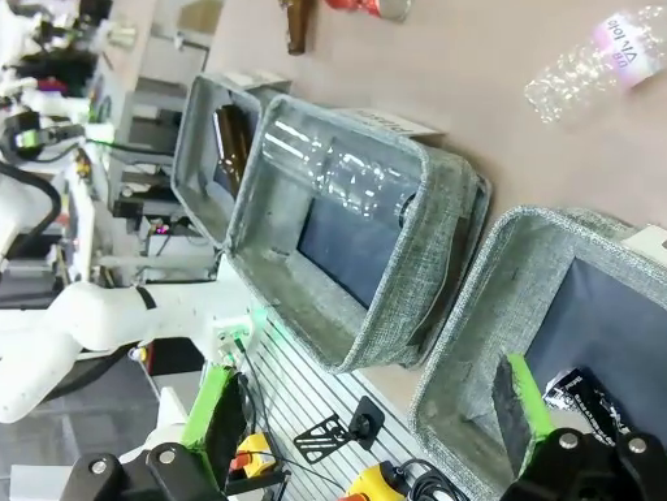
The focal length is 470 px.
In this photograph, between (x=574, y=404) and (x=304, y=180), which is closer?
(x=574, y=404)

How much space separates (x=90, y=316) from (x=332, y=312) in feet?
1.681

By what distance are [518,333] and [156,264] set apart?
2.448 metres

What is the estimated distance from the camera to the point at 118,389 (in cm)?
366.9

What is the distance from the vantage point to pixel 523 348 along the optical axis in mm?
382

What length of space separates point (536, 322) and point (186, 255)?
97.34 inches

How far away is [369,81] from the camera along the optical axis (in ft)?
1.808

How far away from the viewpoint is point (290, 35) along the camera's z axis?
0.632 m

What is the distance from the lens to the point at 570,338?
35.0 cm

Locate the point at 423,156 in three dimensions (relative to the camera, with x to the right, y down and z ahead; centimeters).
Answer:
(7.1, -7.5, 36.7)

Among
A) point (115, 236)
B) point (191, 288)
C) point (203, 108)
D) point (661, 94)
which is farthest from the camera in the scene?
point (115, 236)

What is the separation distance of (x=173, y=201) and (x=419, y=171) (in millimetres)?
2248

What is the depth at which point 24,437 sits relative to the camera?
9.126 feet

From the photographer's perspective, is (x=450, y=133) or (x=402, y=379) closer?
(x=450, y=133)

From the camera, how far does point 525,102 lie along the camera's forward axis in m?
0.392

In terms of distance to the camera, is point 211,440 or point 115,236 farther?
point 115,236

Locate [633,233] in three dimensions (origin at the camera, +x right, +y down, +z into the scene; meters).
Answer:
(0.211, -0.012, 0.287)

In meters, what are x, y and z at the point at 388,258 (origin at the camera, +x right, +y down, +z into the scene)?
(0.060, 0.009, 0.518)

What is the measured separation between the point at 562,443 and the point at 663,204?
296 mm

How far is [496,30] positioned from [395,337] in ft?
1.026

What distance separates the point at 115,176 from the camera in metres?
2.280

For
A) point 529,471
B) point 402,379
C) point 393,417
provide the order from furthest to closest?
1. point 393,417
2. point 402,379
3. point 529,471

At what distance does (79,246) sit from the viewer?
2.540m
